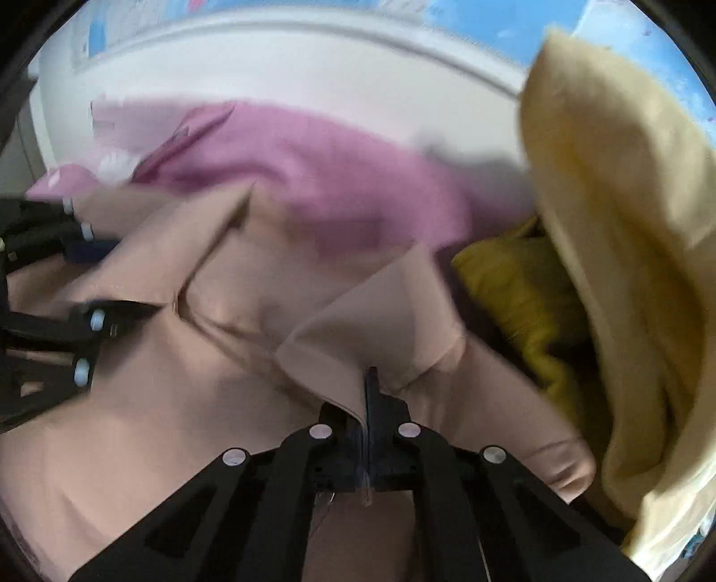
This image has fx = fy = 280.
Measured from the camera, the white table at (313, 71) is 13.1 cm away.
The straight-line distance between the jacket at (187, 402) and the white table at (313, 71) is 20.8 cm.
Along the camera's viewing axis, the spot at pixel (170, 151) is 18.5 cm out.
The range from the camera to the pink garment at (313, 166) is 16.3 cm.
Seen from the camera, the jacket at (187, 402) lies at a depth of 10.1 cm.
